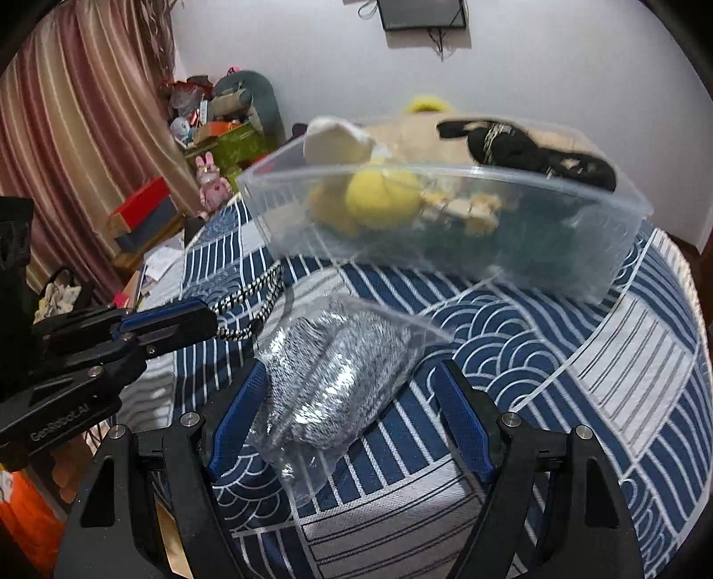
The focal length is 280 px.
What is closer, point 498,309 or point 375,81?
point 498,309

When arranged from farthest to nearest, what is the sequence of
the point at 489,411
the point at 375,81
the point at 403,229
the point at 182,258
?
the point at 375,81, the point at 182,258, the point at 403,229, the point at 489,411

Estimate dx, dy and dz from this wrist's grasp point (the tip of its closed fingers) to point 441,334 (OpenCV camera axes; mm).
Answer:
(45, -17, 3)

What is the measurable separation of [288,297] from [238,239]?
5.11 inches

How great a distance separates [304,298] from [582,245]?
173mm

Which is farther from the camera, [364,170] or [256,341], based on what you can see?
[256,341]

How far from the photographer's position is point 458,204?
4.85 inches

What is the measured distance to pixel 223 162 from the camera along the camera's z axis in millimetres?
1311

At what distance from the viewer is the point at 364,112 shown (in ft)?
4.246

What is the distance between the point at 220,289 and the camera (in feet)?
0.717

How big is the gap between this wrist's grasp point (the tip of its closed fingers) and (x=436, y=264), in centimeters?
8.3

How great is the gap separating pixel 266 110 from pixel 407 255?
164.2cm

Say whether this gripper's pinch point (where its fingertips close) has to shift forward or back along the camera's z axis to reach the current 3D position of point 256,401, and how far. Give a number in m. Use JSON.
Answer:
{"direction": "back", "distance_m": 0.030}

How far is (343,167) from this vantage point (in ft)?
0.450

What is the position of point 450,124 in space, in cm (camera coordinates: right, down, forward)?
(7.6, -12.8, 16.7)

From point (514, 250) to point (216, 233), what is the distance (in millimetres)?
311

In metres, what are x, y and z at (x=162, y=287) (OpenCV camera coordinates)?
(-0.204, -0.009, 0.254)

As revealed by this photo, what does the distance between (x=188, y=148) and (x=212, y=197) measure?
751mm

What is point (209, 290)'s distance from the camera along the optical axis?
22.3 cm

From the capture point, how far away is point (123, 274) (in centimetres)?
80.3

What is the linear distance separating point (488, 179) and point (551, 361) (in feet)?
0.310

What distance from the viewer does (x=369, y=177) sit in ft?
0.435

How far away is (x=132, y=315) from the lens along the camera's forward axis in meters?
0.124

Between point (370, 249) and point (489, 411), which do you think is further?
point (370, 249)

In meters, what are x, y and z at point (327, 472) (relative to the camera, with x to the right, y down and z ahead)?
(-0.009, 0.078, 0.103)

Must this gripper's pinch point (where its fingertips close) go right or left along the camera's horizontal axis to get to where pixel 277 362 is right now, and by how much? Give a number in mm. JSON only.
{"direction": "left", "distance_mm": 31}

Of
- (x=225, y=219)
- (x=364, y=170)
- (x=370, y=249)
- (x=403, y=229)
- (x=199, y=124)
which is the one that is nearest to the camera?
(x=364, y=170)
